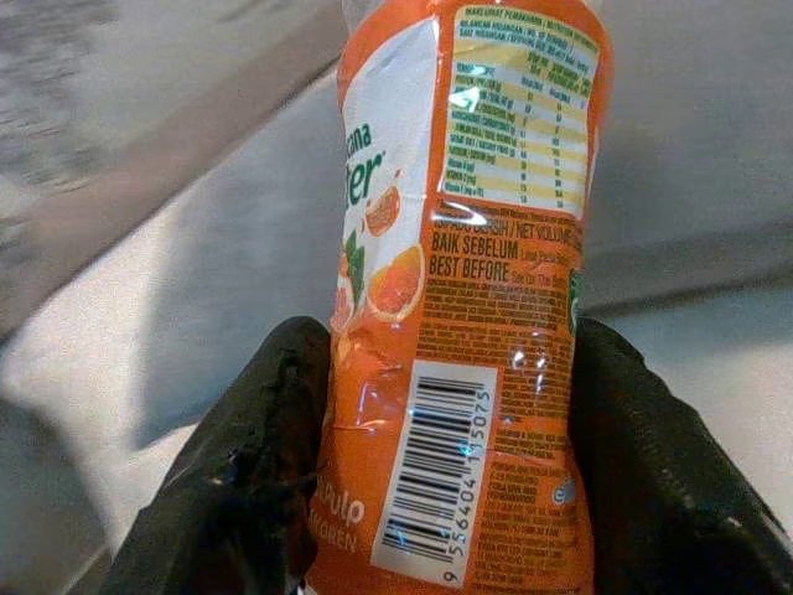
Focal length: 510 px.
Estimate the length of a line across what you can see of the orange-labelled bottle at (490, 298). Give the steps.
Actual size ~ 3.7 cm
Endpoints: (338, 293), (577, 302)
Apparent size = sqrt((577 - 338)**2 + (302 - 293)**2) = 239 px
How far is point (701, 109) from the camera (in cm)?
18.2
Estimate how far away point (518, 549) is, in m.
0.07
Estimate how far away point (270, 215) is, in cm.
23.3
